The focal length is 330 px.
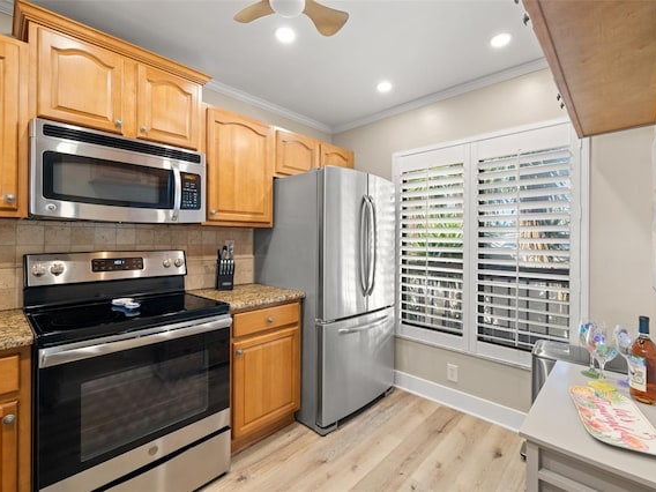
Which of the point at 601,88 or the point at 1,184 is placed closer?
the point at 601,88

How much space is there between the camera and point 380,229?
2.75 metres

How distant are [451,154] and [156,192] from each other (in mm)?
2193

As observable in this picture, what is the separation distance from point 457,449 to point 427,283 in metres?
1.22

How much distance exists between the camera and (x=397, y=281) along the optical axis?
3.03 metres

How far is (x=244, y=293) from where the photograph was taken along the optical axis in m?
2.37

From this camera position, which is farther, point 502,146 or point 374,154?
point 374,154

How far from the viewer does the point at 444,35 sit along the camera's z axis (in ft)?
6.60

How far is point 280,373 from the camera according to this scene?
7.57 feet

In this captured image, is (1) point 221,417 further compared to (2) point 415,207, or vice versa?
(2) point 415,207

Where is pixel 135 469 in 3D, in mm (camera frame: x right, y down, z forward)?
(-909, 1059, 1587)

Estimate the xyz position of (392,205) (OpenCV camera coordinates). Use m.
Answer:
(0.57, -0.36, 2.91)

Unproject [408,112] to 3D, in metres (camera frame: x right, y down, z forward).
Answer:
(0.74, -1.22, 3.01)

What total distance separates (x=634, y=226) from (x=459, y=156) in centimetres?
121

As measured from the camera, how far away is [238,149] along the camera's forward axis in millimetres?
2441

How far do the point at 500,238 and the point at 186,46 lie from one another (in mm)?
2539

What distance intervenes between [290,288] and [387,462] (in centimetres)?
131

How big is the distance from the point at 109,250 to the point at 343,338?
1.67 m

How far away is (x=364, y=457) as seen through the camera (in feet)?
6.81

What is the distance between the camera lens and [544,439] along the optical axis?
1.00 m

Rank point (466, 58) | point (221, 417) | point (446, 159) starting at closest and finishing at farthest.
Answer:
point (221, 417) → point (466, 58) → point (446, 159)

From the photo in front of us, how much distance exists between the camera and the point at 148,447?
5.32ft

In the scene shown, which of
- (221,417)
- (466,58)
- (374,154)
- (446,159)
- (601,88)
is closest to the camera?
(601,88)
